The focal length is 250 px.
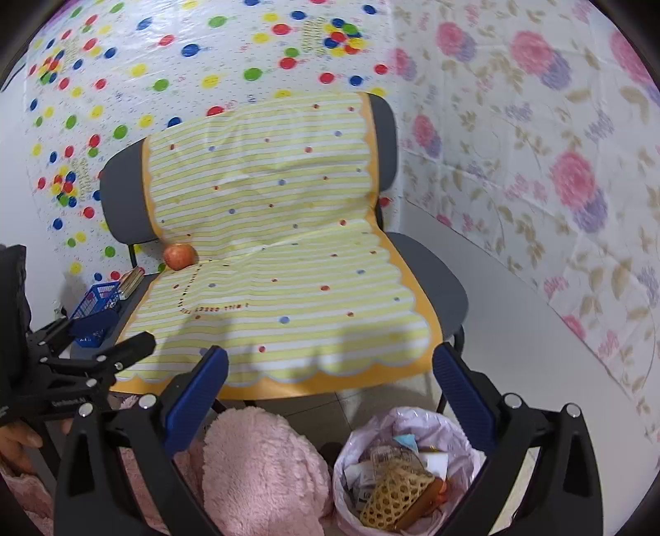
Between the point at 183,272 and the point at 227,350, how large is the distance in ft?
0.989

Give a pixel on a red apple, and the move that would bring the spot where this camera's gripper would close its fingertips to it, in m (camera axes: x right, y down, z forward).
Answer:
(180, 257), offset (-0.364, -0.088, 0.415)

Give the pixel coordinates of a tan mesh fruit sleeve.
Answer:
(392,501)

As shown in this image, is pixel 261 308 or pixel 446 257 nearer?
pixel 261 308

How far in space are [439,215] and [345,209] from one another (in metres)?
0.327

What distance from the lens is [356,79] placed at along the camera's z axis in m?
0.610

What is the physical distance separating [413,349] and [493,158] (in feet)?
1.563

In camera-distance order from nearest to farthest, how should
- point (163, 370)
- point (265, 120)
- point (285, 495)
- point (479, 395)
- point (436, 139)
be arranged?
point (479, 395), point (285, 495), point (163, 370), point (265, 120), point (436, 139)

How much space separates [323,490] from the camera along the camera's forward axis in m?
0.260

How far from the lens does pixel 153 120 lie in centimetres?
48.7

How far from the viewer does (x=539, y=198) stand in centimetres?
36.8

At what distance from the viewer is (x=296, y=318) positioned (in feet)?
1.252

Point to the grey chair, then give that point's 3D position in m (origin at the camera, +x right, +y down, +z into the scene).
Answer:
(437,285), at (0.185, 0.012, 0.405)

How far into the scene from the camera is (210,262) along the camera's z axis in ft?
1.840

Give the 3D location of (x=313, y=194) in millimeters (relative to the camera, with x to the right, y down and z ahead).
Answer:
(-35, -195, 569)

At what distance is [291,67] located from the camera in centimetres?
53.9

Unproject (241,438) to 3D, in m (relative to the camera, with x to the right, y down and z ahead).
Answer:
(-0.103, 0.187, 0.243)

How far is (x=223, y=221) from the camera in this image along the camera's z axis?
0.559m

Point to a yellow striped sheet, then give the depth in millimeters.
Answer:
(281, 268), 502 millimeters

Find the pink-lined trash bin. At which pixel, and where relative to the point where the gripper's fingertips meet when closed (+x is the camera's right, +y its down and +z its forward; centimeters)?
[406, 474], offset (11.8, 26.4, 16.0)

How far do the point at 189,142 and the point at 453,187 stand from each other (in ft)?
2.272

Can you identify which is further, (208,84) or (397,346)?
(208,84)
